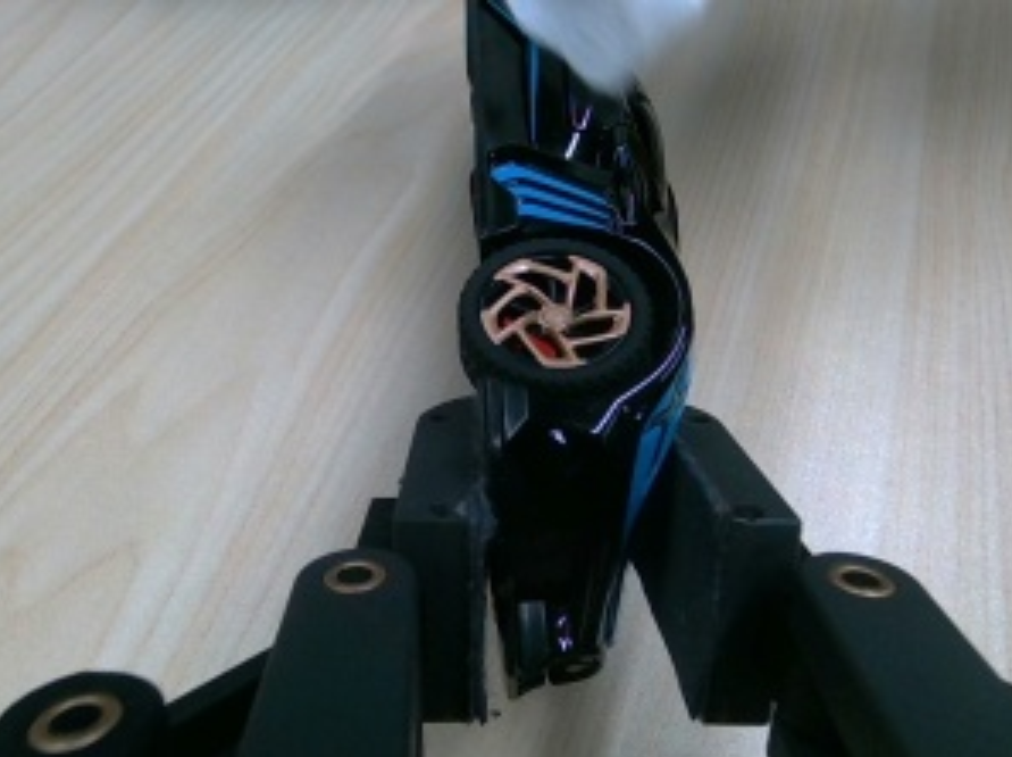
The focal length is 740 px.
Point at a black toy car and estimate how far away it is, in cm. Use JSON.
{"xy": [574, 312], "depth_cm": 8.7}
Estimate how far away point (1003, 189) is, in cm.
18.4
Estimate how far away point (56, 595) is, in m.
0.135
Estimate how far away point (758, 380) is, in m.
0.156
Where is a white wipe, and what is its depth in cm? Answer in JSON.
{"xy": [604, 35], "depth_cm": 10.0}
